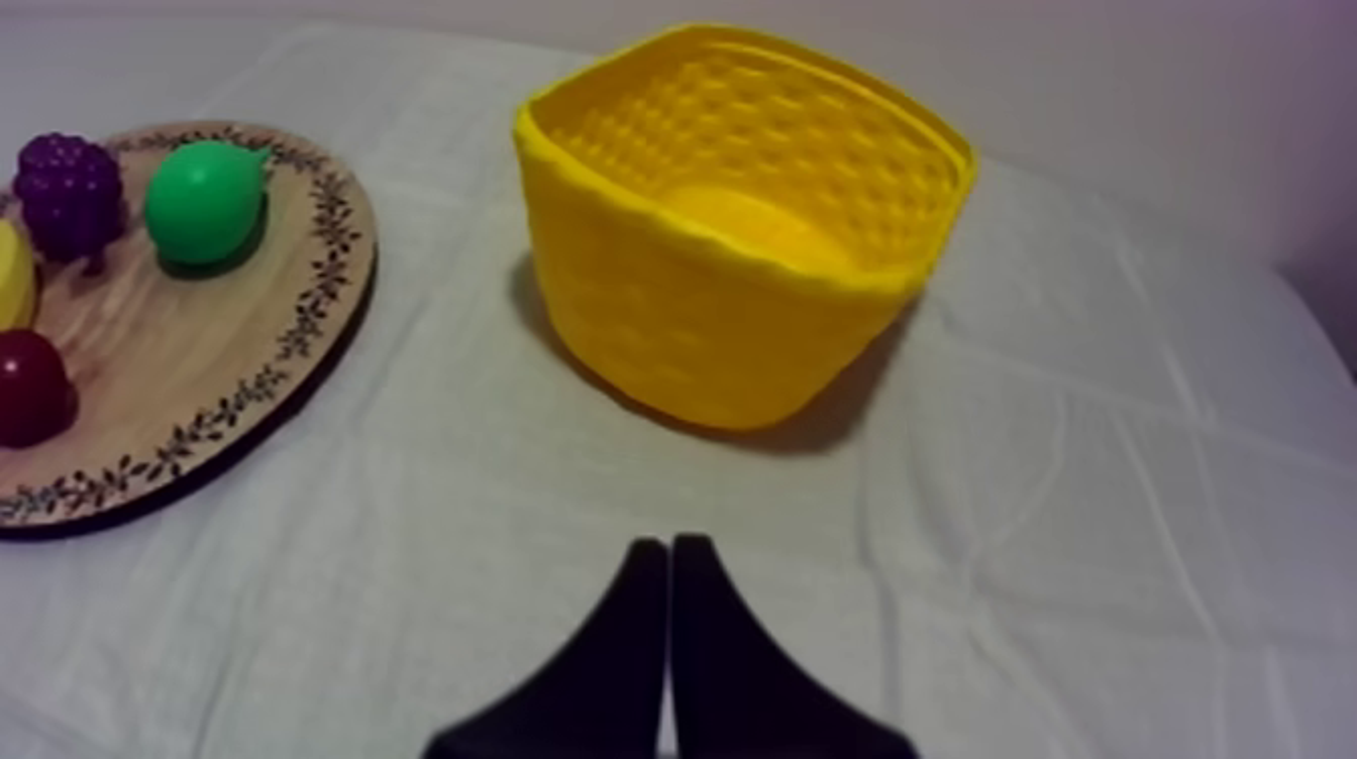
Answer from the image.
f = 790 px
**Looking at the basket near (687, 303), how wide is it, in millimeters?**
Approx. 167 millimeters

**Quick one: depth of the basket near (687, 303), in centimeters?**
Approx. 29.0 centimeters

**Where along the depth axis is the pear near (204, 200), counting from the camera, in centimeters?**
Approx. 31.5 centimeters

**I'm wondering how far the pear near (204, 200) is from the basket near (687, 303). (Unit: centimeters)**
Approx. 24.1 centimeters

